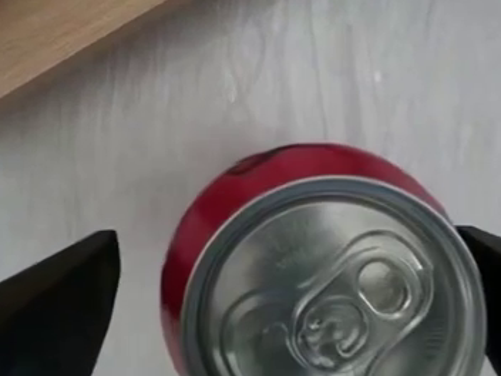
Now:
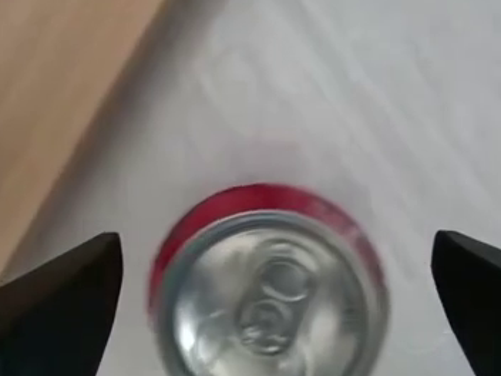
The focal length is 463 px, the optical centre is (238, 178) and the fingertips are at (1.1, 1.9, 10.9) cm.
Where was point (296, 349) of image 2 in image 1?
[356, 375]
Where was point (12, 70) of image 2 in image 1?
out of view
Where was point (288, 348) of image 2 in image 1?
[347, 368]
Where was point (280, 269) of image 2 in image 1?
[377, 271]
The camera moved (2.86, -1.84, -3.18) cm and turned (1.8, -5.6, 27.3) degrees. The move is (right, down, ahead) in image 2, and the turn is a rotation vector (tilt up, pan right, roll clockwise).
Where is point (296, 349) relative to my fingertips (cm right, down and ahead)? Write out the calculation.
In image 1: (356, 375)
Lens distortion: small
Corrected for the turn = (356, 375) rotated by (-1.8, 5.6, -27.3) degrees = (492, 309)
Disparity in x = 492 - 296 = 196 px
Pixels from centre = 492 - 238 = 254 px
Depth = (focal length * move right - pixels from centre * move ahead) / disparity = (463 * 2.86 - 254 * (-3.18)) / 196 = (1324.18 - (-807.72)) / 196 = 2131.9 / 196 = 10.9 cm
Right of the camera = (x - centre x) * depth / focal length = (296 - 238) * 10.9 / 463 = 1.4 cm
Down from the camera = (y - centre y) * depth / focal length = (349 - 178) * 10.9 / 463 = 4.0 cm
Offset = (right, down, depth) - fingertips = (1.4, 4.0, 10.9) - (1.1, 1.9, 10.9) = (0.3, 2.1, 0.0) cm
Is that point where the fingertips would close? no
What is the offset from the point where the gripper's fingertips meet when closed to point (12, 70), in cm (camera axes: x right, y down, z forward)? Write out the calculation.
In image 1: out of view, so can't triangulate
Depth ~ 18.7 cm
Right of the camera = (x - centre x) * depth / focal length = (12 - 238) * 18.7 / 463 = -9.1 cm
Down from the camera = (y - centre y) * depth / focal length = (70 - 178) * 18.7 / 463 = -4.4 cm
Offset = (right, down, depth) - fingertips = (-9.1, -4.4, 18.7) - (1.1, 1.9, 10.9) = (-10.2, -6.3, 7.8) cm
Is that point where the fingertips would close? no
